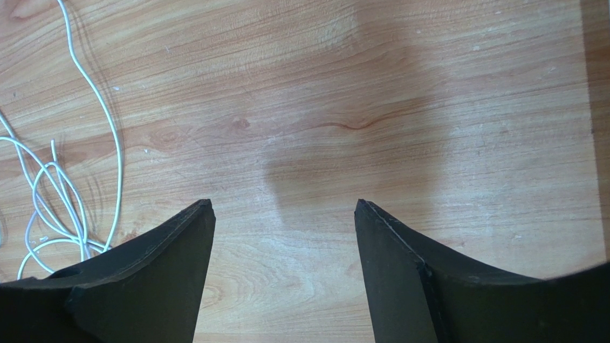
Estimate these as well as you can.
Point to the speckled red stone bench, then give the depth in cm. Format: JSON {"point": null, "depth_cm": null}
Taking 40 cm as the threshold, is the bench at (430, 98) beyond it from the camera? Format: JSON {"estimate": false}
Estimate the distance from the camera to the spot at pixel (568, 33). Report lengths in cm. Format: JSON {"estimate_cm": 14.0}
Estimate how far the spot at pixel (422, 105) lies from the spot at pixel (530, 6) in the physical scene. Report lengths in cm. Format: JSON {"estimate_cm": 5.4}
